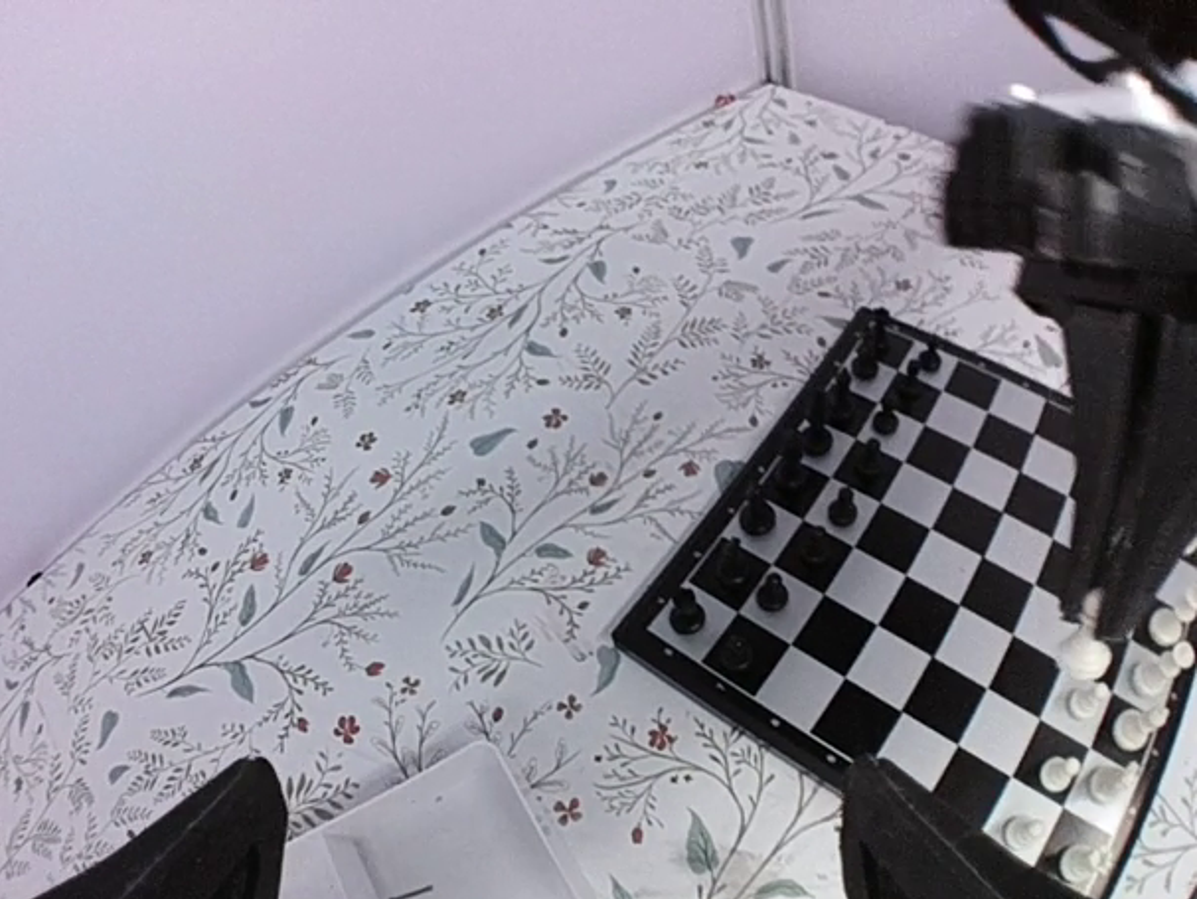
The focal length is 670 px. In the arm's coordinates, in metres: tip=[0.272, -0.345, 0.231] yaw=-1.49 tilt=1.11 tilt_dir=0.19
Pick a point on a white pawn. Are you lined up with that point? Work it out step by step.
White pawn: pixel (1059, 771)
Spot straight below the gripper: (667, 870)
Error right in the image ~ 0.184 m
Error up in the image ~ 0.009 m
Image right, in the arm's axes = (cos(yaw), sin(yaw)) = (cos(-1.49), sin(-1.49)) = (0.081, -0.997)
Image up, in the arm's axes = (-sin(yaw), cos(yaw)) = (0.997, 0.081)
Move = error right * image right + error up * image up = 0.184 * (0.081, -0.997) + 0.009 * (0.997, 0.081) = (0.024, -0.183) m
Target = tip + move = (0.272, -0.345) + (0.024, -0.183) = (0.296, -0.528) m
Length of the move = sqrt(0.024**2 + (-0.183)**2) = 0.185 m
Lined up (within 0.02 m)? 0.185 >= 0.02, so no
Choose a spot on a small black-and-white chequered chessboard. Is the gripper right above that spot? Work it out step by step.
Small black-and-white chequered chessboard: pixel (909, 651)
Spot straight below the gripper: (667, 870)
Error right in the image ~ 0.125 m
Error up in the image ~ 0.085 m
Image right, in the arm's axes = (cos(yaw), sin(yaw)) = (cos(-1.49), sin(-1.49)) = (0.081, -0.997)
Image up, in the arm's axes = (-sin(yaw), cos(yaw)) = (0.997, 0.081)
Move = error right * image right + error up * image up = 0.125 * (0.081, -0.997) + 0.085 * (0.997, 0.081) = (0.095, -0.118) m
Target = tip + move = (0.272, -0.345) + (0.095, -0.118) = (0.367, -0.463) m
Length of the move = sqrt(0.095**2 + (-0.118)**2) = 0.151 m
Lined up (within 0.02 m)? 0.151 >= 0.02, so no
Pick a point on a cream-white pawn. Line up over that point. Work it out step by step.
Cream-white pawn: pixel (1111, 781)
Spot straight below the gripper: (667, 870)
Error right in the image ~ 0.211 m
Error up in the image ~ -0.003 m
Image right, in the arm's axes = (cos(yaw), sin(yaw)) = (cos(-1.49), sin(-1.49)) = (0.081, -0.997)
Image up, in the arm's axes = (-sin(yaw), cos(yaw)) = (0.997, 0.081)
Move = error right * image right + error up * image up = 0.211 * (0.081, -0.997) + (-0.003) * (0.997, 0.081) = (0.014, -0.211) m
Target = tip + move = (0.272, -0.345) + (0.014, -0.211) = (0.286, -0.556) m
Length of the move = sqrt(0.014**2 + (-0.211)**2) = 0.211 m
Lined up before the move (within 0.02 m)? 0.211 >= 0.02, so no
